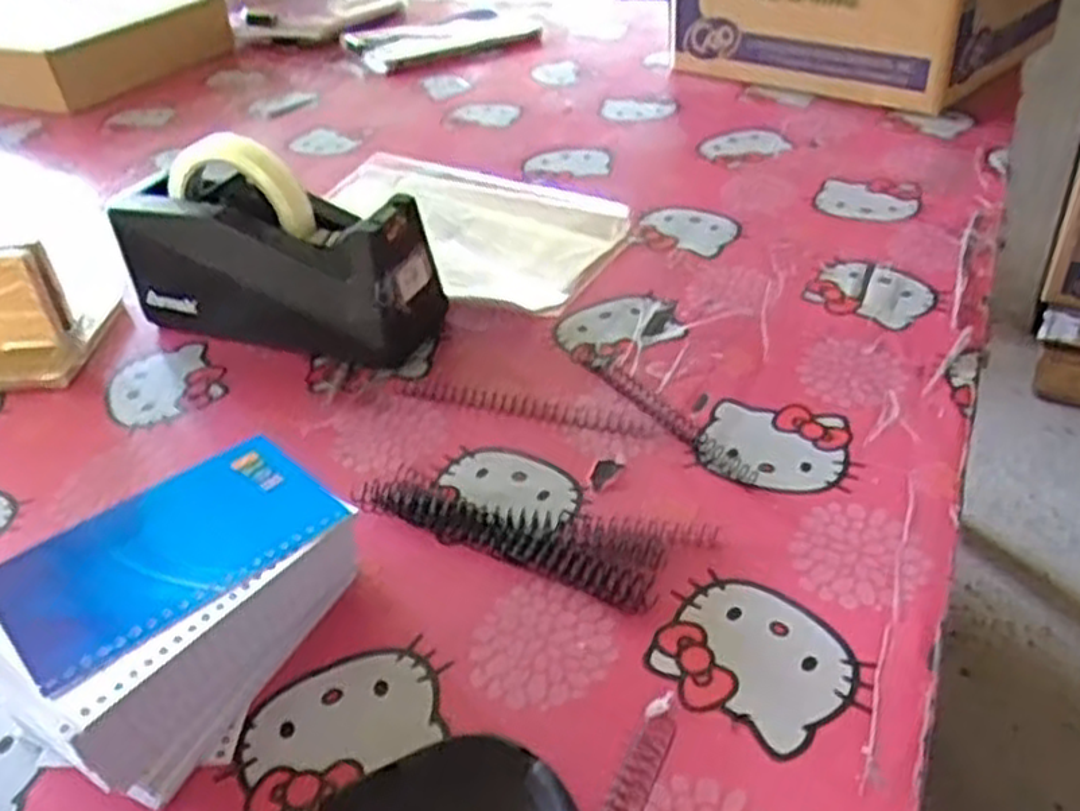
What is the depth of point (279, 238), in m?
0.568
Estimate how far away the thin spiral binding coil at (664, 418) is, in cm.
53.0
